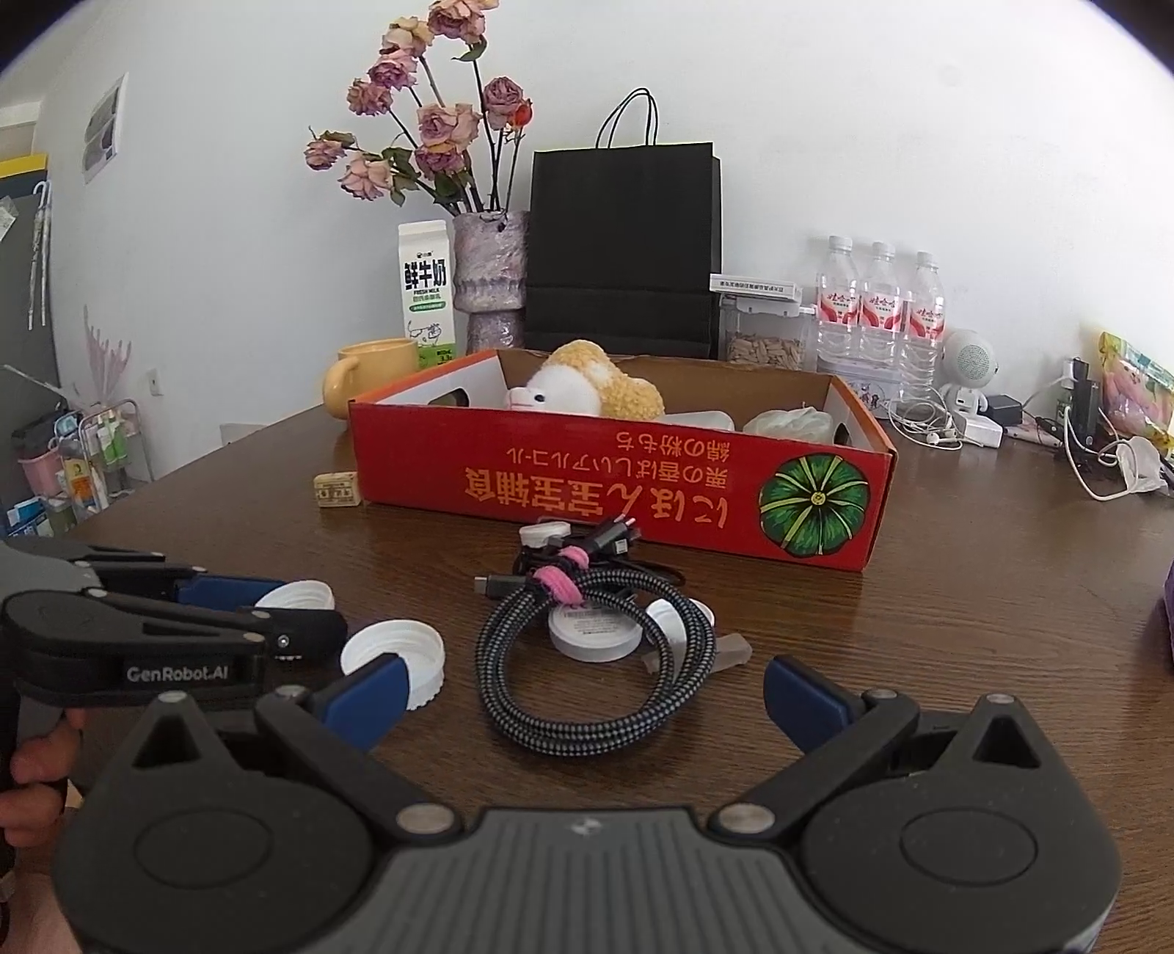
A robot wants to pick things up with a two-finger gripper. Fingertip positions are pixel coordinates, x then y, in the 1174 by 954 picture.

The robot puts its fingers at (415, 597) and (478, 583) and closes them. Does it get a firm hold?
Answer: No

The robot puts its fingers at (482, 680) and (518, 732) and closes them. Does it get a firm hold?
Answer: No

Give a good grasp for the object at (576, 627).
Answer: [[492, 593], [629, 686]]

